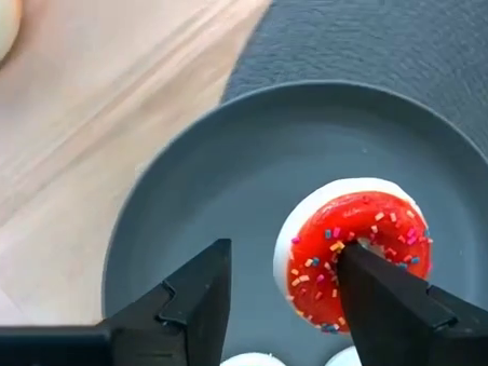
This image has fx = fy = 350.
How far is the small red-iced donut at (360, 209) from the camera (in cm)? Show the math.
Physical span ~ 4.6 cm
Opposite edges: (284, 293), (415, 203)
Span in pixels = sqrt((415 - 284)**2 + (293 - 203)**2) = 159 px
Distance = focal length * physical span / span in pixels = 350 * 4.6 / 159 = 10.1 cm
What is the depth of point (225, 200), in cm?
16.4
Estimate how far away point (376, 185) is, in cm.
10.0
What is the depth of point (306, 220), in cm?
9.7
